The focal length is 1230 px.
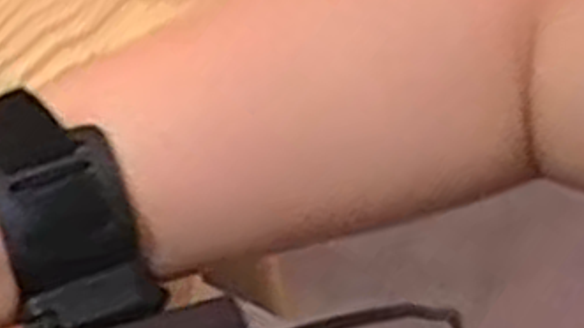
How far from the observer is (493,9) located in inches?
14.13

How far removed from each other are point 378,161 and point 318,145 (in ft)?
0.06

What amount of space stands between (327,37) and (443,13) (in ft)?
0.11

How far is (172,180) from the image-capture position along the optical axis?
337mm

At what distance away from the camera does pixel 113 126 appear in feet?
1.09

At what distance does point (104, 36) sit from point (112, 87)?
129 millimetres

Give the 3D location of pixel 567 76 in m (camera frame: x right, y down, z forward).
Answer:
(0.078, -0.025, 0.358)

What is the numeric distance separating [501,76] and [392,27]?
0.04 m

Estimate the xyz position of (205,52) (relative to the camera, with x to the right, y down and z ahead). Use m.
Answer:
(-0.024, -0.031, 0.340)

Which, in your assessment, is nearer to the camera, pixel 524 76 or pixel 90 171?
pixel 90 171

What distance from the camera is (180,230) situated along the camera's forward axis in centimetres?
34.1

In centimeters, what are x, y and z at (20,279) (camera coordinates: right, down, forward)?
(-7.2, 3.1, 32.3)

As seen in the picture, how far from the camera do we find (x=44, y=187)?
318mm

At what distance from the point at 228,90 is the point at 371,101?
1.64 inches

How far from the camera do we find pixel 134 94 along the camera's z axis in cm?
33.3

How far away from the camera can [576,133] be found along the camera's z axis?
361mm

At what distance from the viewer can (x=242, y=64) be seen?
344 mm

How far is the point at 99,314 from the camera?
1.090ft

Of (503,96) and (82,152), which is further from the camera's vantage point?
(503,96)
